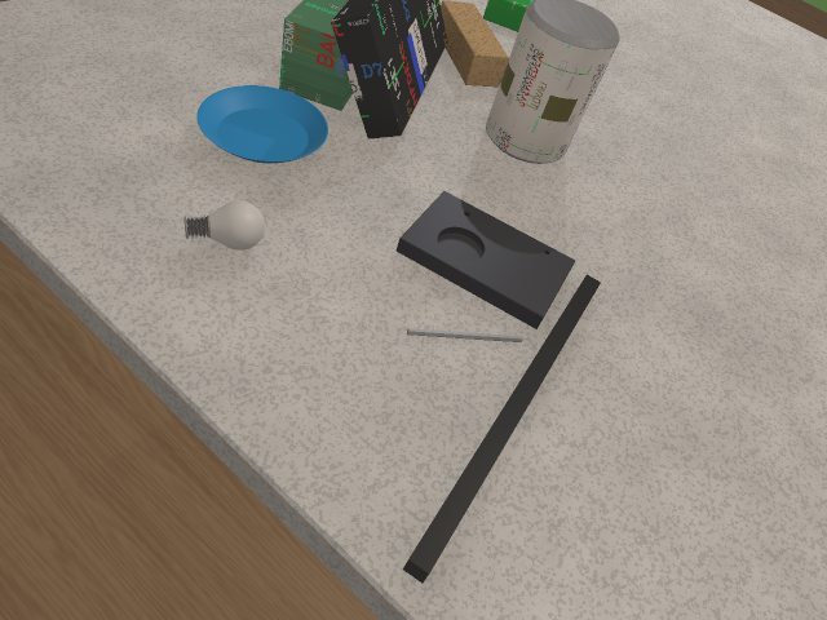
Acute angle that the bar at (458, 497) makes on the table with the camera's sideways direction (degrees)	59
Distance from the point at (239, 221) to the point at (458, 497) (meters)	0.20
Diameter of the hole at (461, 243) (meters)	0.03
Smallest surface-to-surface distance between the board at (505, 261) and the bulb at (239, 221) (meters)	0.09
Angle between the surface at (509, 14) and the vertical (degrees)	0
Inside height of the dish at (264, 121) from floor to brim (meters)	0.01
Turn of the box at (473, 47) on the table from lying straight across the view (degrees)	75
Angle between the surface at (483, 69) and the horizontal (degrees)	90
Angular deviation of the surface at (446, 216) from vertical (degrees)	90
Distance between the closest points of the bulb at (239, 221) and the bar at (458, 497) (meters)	0.18
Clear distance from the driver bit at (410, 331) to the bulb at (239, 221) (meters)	0.11
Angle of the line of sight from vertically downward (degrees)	43
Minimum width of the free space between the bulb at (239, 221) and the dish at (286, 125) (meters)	0.05
